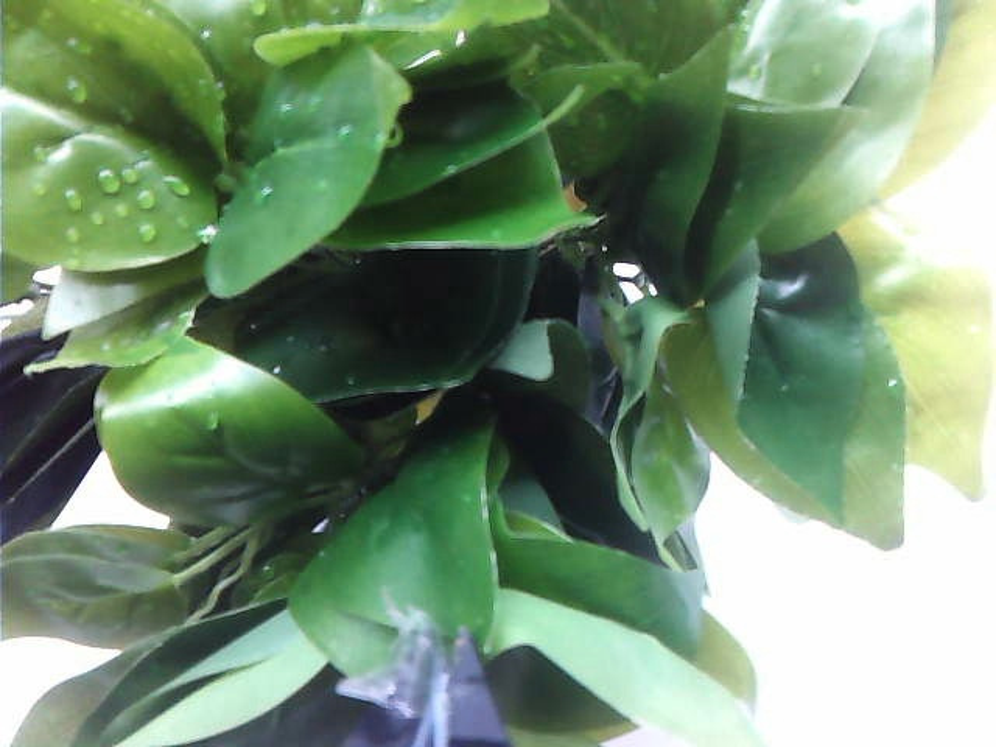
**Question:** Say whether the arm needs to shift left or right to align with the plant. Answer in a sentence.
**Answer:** The plant lies to the gripper's left.

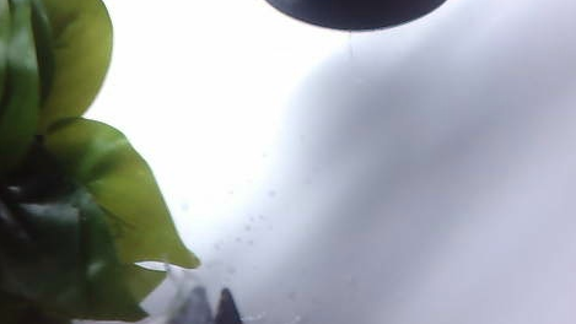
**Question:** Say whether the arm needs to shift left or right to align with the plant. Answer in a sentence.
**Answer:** The plant lies to the gripper's left.

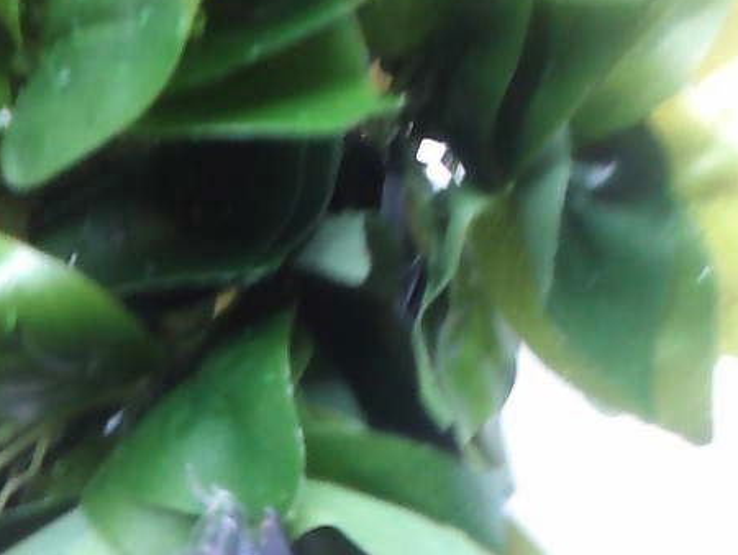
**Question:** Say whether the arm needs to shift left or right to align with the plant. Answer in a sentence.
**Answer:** The plant lies to the gripper's left.

